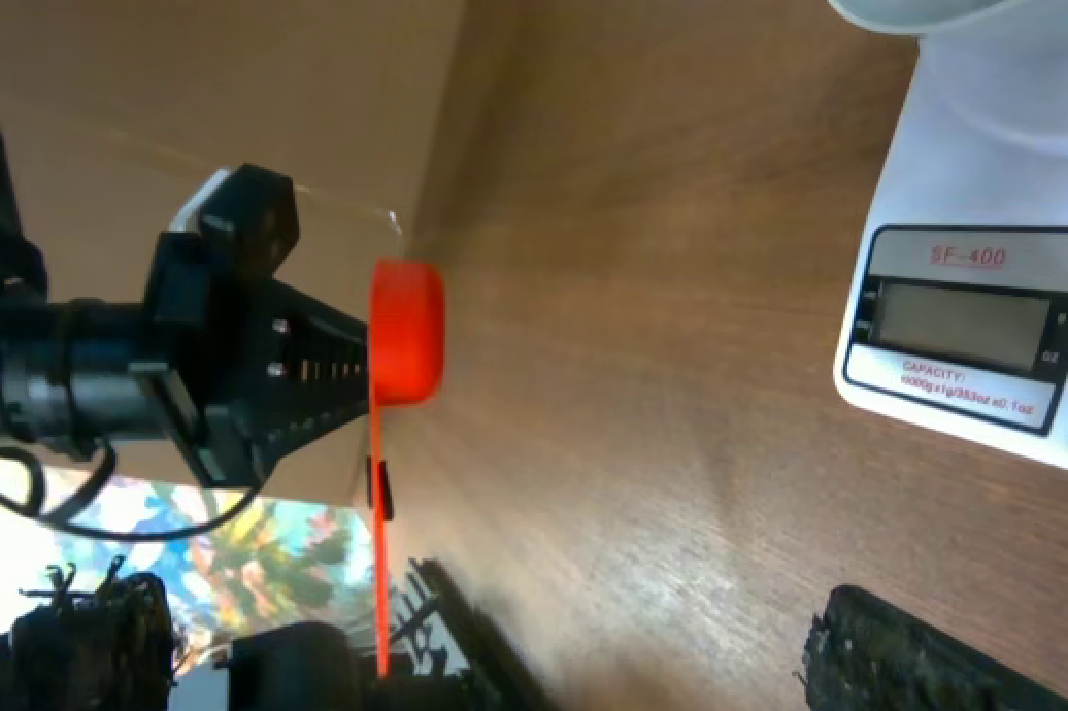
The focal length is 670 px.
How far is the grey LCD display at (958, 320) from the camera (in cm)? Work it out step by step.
True size ≈ 4.8 cm
Edge pixels: (879, 307), (1039, 335)
Apparent size = √((1039 − 879)² + (335 − 307)²) = 162 px
Depth = focal length × true size ÷ apparent size = 670 × 4.8 ÷ 162 = 19.9 cm
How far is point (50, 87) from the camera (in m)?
0.75
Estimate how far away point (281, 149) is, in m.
0.84
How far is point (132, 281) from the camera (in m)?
0.81
